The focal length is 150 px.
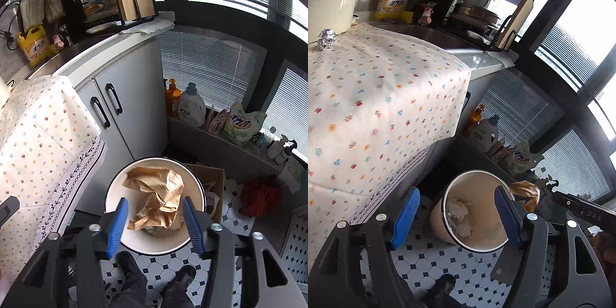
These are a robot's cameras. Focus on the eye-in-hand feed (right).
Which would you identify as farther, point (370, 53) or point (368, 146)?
point (370, 53)

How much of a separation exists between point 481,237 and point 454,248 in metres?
0.574

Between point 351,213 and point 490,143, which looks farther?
point 490,143

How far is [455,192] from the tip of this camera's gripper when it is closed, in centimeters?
42.1

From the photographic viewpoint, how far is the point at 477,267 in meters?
0.857

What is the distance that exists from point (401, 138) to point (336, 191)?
0.113 m

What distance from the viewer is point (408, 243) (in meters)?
0.782

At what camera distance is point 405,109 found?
0.517 ft

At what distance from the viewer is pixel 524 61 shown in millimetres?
595

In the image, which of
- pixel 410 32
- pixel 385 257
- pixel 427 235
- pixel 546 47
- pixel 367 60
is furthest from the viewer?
pixel 427 235

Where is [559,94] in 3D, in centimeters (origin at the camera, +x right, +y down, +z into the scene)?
(52.5, -31.3, 61.0)

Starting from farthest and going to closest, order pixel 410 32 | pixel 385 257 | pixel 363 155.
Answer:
pixel 410 32 > pixel 363 155 > pixel 385 257

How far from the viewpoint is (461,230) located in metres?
0.525

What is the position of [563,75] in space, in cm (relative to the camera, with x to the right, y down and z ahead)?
(53.2, -40.4, 53.6)

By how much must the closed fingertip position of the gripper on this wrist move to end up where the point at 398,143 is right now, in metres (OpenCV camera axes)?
(-0.084, -0.047, 0.062)

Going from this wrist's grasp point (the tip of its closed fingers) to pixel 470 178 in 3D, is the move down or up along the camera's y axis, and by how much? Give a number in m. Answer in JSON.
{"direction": "down", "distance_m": 0.044}

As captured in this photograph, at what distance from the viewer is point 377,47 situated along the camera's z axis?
7.19 inches

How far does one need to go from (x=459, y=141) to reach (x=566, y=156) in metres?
0.746

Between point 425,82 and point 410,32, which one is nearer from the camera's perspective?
point 425,82

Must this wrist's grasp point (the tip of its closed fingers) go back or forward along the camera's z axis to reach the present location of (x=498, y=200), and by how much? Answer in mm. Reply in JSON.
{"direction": "back", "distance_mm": 24}

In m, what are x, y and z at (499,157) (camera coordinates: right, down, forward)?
(0.241, 0.022, 0.921)

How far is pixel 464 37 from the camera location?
1.501 ft

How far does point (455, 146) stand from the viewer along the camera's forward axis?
40.10 inches

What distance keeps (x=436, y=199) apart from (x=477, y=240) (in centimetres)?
62.7

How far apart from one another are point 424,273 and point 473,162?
0.864 meters

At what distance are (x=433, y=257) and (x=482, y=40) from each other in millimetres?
1228

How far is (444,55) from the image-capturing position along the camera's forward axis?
24.1 cm
